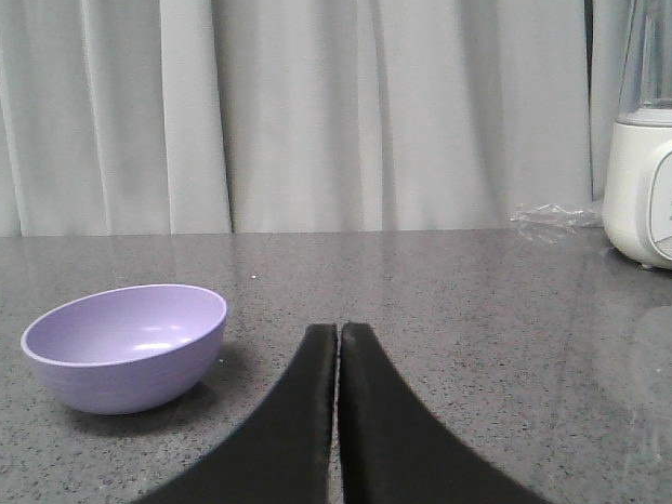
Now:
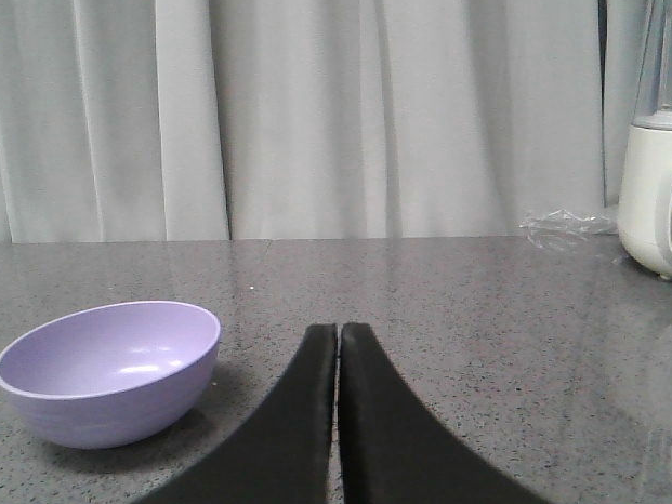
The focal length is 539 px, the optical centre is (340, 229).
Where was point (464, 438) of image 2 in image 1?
[450, 406]
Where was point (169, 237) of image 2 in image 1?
[173, 230]
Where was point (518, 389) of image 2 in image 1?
[501, 364]
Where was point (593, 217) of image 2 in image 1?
[581, 211]
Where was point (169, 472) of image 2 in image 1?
[182, 435]
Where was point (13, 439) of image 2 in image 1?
[37, 408]
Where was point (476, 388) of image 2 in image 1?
[463, 364]
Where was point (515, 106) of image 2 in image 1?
[506, 104]
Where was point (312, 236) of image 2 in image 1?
[311, 229]
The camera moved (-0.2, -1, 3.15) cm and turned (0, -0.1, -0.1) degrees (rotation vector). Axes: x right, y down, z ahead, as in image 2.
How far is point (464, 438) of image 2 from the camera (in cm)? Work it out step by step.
Match in image 1: (450, 406)
Lens distortion: small
With the camera's turn undone = (450, 406) rotated by (0, 0.1, 0.1) degrees = (451, 406)
Disparity in y = 406 - 438 = -32 px
Pixels from centre = 406 - 229 = 177 px
Depth = (focal length * move down - pixels from centre * move ahead) / disparity = (539 * (-1) - 177 * 3.15) / (-32) = (-539 - 557.55) / (-32) = -1096.55 / (-32) = 34.3 cm
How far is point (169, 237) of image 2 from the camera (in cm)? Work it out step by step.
Match in image 1: (173, 230)
Lens distortion: small
With the camera's turn undone = (173, 230) rotated by (0, 0.1, 0.1) degrees = (174, 230)
Disparity in y = 230 - 237 = -7 px, too small to triangulate
Estimated depth: about 80.9 cm
